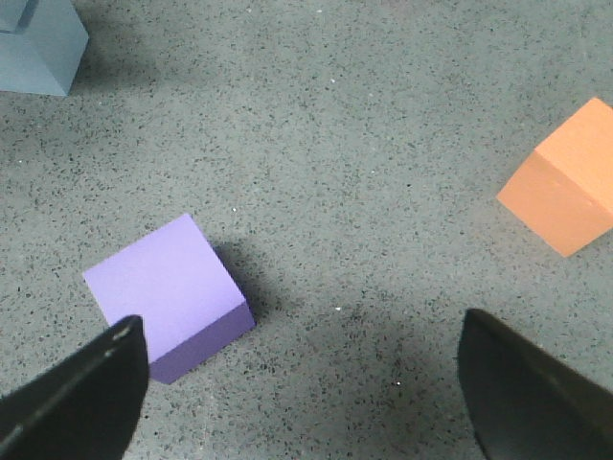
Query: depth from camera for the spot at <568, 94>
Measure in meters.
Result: 0.37 meters
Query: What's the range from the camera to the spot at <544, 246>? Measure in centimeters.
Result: 31 centimeters
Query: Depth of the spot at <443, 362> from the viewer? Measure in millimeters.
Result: 282 millimeters
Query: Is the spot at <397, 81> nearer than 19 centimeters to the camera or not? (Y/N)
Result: N
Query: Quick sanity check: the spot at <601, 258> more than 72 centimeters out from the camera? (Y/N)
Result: N
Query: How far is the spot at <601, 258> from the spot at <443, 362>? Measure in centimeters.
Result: 13 centimeters
